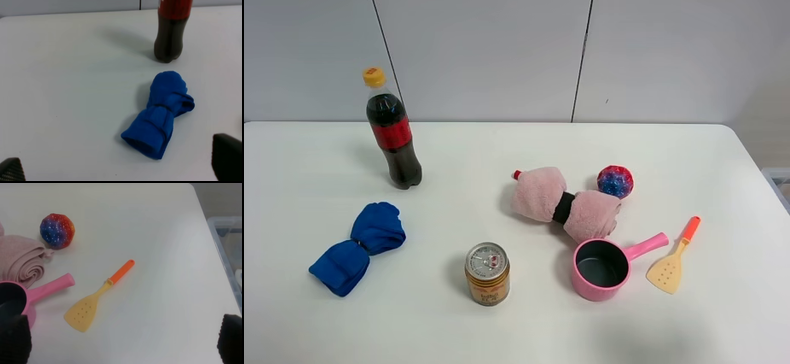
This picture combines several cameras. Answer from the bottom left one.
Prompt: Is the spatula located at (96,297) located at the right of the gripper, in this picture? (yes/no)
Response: No.

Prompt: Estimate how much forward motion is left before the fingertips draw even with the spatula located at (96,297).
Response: Around 10.6 in.

